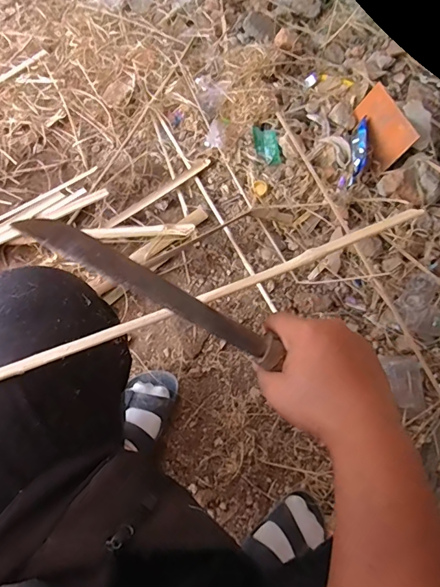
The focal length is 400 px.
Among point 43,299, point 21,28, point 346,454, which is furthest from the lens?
point 21,28

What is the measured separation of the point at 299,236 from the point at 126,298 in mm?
417

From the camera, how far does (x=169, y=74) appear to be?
1104 mm

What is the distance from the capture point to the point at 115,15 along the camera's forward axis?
3.891ft

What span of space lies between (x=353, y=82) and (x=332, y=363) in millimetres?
1079

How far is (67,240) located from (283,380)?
0.202 m

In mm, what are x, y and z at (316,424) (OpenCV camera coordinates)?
(71, 96, 296)

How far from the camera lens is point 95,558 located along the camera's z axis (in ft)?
0.839

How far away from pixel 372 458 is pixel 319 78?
3.729ft

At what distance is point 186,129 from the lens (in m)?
1.064

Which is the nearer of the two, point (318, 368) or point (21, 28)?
point (318, 368)

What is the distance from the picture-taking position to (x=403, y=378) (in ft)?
2.534

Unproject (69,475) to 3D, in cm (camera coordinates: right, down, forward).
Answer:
(-11.9, 14.4, 31.9)

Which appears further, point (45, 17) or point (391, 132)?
point (45, 17)

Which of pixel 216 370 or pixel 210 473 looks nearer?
pixel 210 473

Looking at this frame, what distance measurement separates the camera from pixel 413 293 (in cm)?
85.7

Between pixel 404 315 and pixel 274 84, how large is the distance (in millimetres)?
696

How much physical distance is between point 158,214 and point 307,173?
0.373m

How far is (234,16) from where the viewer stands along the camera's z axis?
1219 mm

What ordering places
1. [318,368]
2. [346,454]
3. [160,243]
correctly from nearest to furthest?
[346,454]
[318,368]
[160,243]

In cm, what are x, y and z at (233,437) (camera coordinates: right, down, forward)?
(2.6, 26.8, 74.9)

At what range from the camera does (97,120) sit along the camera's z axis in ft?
3.516

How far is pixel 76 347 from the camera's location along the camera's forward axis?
340 millimetres
